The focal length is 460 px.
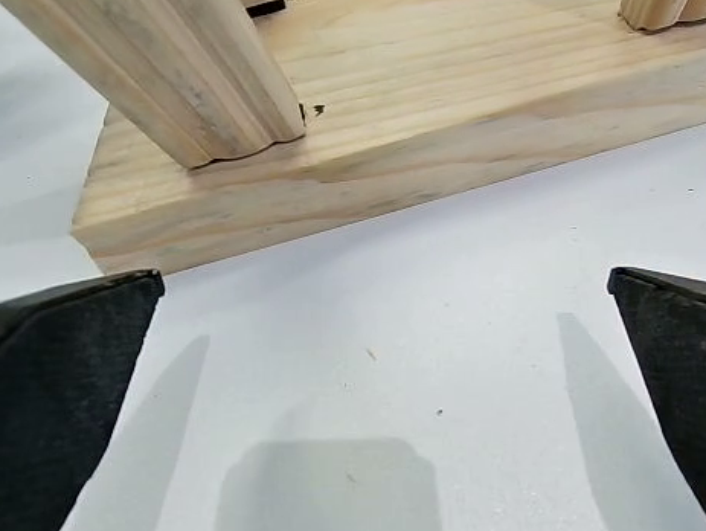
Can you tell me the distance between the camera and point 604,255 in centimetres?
12.0

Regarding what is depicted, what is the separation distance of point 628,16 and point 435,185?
0.259 ft

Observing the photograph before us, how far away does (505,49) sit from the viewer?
14.3cm

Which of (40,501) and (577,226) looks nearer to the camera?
(40,501)

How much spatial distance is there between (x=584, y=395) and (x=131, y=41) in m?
0.124

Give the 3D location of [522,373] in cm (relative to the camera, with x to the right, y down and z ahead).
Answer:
(4.0, 2.5, 10.7)

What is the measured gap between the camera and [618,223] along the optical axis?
126 millimetres

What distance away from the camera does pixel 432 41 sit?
0.155m

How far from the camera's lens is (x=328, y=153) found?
13.0cm

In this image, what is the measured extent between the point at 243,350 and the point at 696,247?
0.400 ft

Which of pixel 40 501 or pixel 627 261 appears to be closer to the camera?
pixel 40 501

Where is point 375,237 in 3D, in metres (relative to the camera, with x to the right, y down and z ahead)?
(0.007, -0.009, 0.141)

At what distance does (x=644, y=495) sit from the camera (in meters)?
0.087

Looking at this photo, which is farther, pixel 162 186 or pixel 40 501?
pixel 162 186

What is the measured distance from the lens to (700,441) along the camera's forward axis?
0.069 m

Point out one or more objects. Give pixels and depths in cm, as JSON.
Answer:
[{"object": "seat board", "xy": [447, 84], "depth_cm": 13.8}]

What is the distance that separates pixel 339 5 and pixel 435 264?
0.405 feet

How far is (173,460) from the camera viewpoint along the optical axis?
113 millimetres
